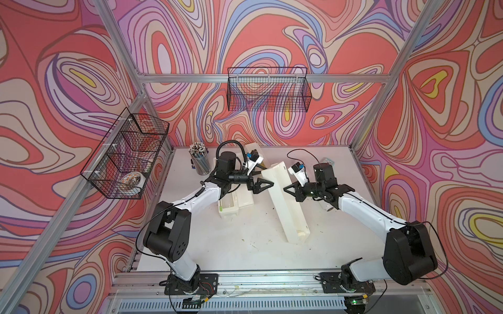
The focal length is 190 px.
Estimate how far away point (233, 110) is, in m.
1.08
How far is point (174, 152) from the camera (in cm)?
121.8
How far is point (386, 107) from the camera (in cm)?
97.1
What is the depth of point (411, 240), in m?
0.47
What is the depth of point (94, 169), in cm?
63.1
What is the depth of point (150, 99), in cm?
99.2
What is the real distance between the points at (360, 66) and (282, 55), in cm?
37.1
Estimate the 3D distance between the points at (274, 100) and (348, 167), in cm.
58.2
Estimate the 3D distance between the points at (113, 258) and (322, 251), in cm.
86.3
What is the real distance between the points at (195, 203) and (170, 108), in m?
0.73
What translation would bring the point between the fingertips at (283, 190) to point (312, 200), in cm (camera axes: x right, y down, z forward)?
10.4, 3.2, -8.1
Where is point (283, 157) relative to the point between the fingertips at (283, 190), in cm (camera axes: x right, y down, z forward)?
-1.3, -13.7, -9.3
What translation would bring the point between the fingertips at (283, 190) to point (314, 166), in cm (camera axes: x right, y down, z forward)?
9.6, -10.4, -12.9
